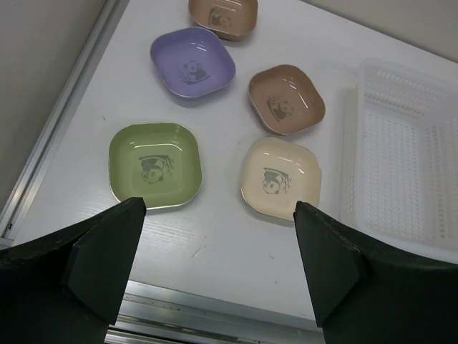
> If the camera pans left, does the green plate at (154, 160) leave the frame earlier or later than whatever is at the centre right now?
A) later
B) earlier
A) later
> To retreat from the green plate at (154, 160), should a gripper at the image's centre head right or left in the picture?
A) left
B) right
B) right
